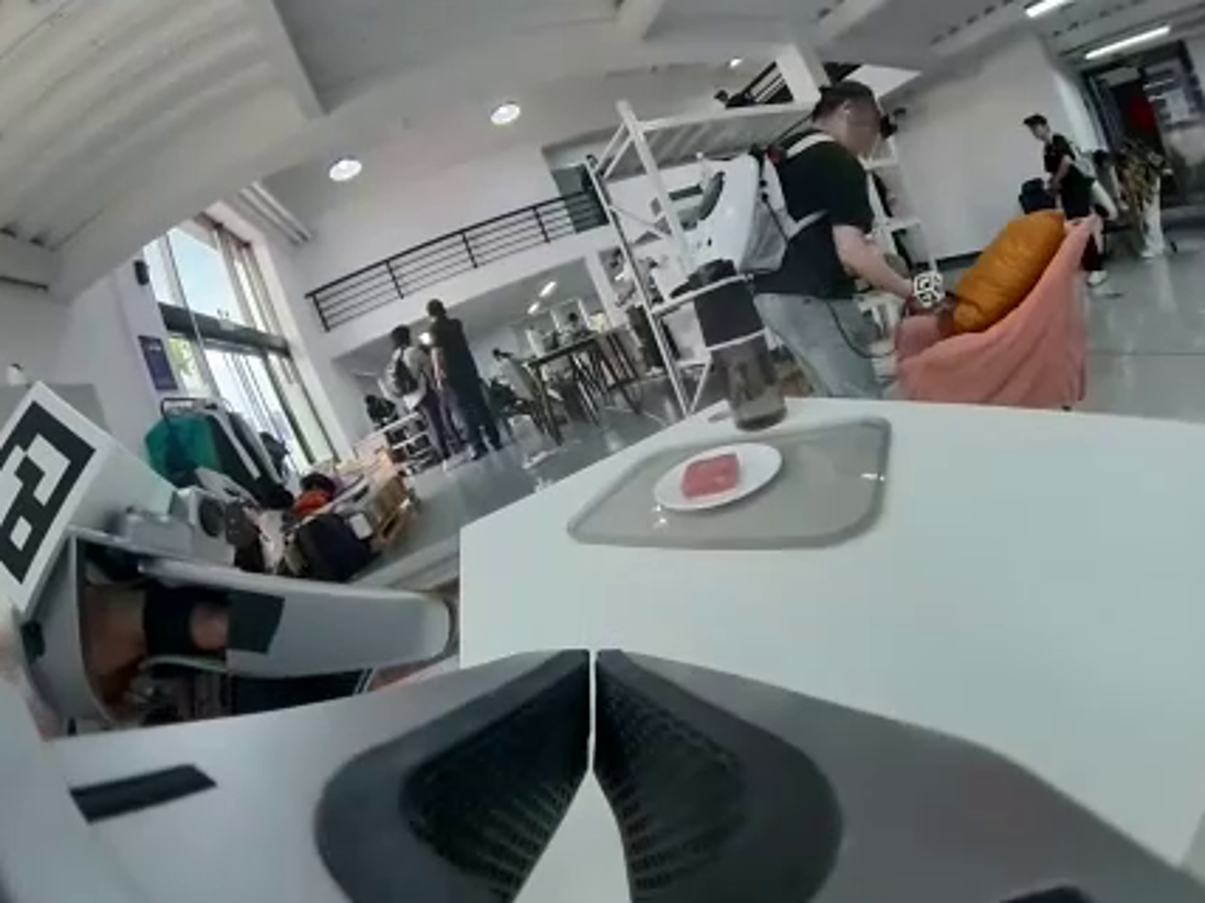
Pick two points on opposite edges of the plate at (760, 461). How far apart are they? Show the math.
Physical span ≈ 15.7 cm
Edge pixels: (654, 497), (780, 455)
Apparent span = √((780 - 654)² + (497 - 455)²) = 133 px
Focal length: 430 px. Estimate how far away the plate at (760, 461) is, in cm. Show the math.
Depth = focal length · physical span / apparent span = 430 · 15.7 / 133 = 50.8 cm
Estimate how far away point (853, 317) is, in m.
1.300
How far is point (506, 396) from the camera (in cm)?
408.6
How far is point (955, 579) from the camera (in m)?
0.207
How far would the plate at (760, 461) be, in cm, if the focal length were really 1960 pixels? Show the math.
Depth = focal length · physical span / apparent span = 1960 · 15.7 / 133 = 231.4 cm
